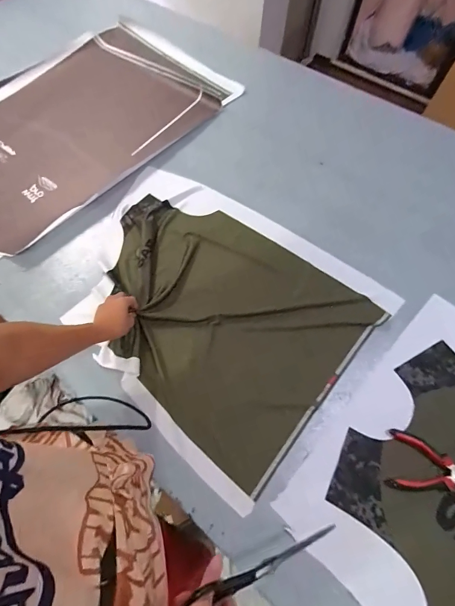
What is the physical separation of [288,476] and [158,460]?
24.1 cm

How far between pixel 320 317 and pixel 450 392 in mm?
288

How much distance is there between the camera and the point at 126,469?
477mm

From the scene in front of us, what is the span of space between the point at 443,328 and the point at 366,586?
511 millimetres

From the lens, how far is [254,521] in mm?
624

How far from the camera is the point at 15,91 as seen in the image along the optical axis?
1.155 m

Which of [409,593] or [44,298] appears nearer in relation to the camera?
[409,593]

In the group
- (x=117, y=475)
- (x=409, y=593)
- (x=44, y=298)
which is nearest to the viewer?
(x=117, y=475)

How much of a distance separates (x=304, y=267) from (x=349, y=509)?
496mm

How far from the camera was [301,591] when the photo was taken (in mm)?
590

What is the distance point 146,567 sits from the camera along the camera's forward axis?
438mm

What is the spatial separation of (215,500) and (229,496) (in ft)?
0.089

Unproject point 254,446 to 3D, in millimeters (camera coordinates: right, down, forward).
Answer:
(47, 271, 674)

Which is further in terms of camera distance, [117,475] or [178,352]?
[178,352]

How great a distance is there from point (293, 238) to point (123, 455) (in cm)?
63.2

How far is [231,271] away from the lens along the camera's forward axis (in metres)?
0.830

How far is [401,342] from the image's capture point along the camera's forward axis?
2.553ft

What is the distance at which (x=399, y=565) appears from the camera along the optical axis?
24.21 inches

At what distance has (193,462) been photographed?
0.660 m

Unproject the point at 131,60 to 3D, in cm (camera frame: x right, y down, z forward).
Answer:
(-37.0, -93.2, 121.6)

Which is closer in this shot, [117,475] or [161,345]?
[117,475]

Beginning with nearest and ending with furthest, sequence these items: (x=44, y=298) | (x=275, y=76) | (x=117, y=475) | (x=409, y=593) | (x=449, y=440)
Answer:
(x=117, y=475), (x=409, y=593), (x=449, y=440), (x=44, y=298), (x=275, y=76)

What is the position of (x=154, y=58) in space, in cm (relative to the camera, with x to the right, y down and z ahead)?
(-28.3, -94.1, 122.4)
